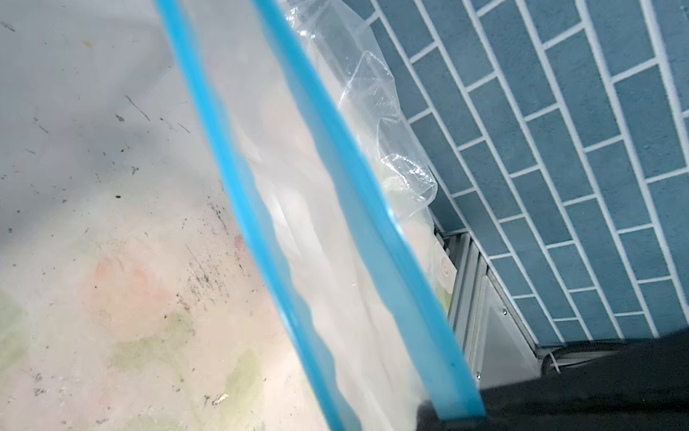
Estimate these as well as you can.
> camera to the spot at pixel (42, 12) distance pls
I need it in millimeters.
~201 mm
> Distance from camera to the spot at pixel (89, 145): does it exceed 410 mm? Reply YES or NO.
NO
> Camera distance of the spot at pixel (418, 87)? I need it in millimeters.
~475 mm
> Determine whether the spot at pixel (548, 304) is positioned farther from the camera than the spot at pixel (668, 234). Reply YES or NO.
YES
